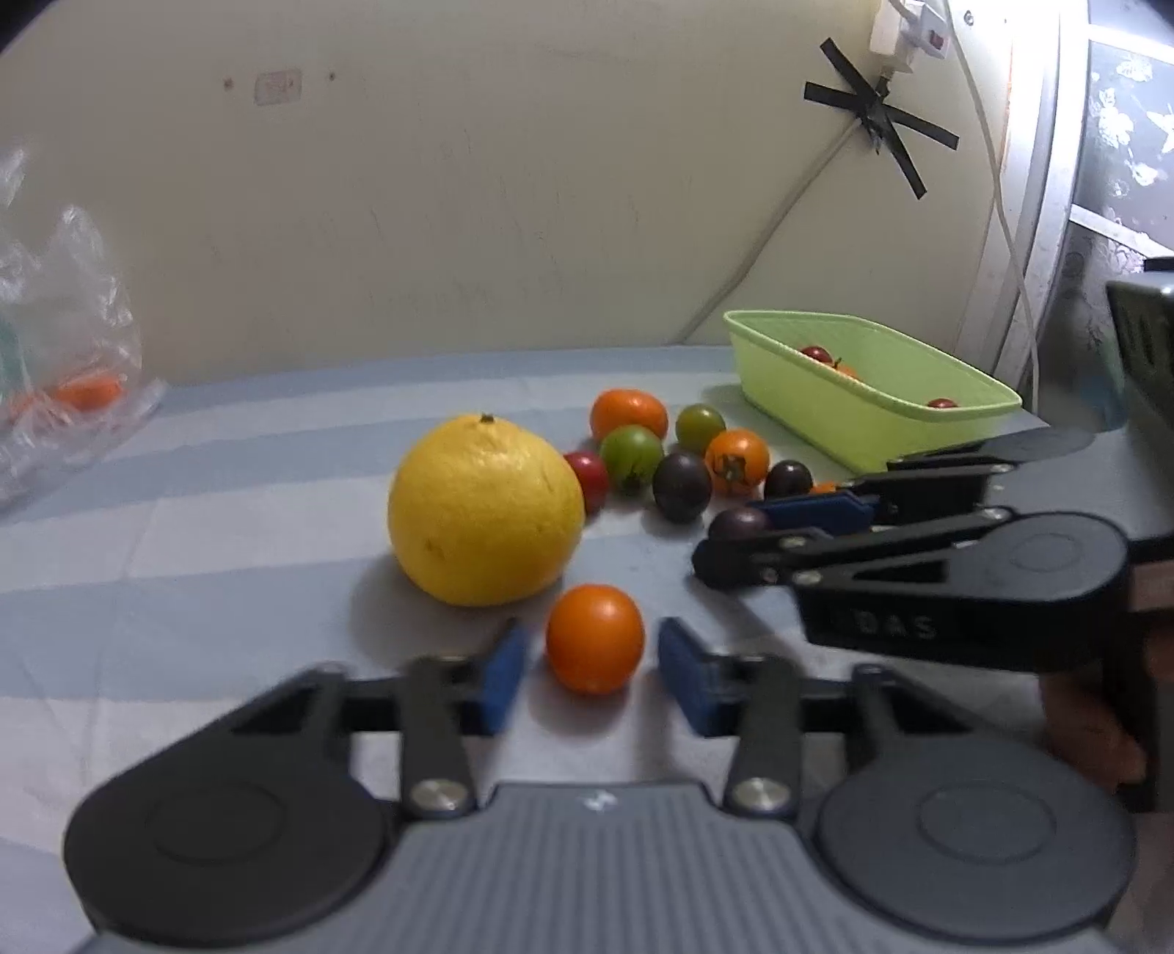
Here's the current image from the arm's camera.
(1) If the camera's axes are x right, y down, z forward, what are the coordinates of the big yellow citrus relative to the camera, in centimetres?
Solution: (-3.3, 0.2, 15.6)
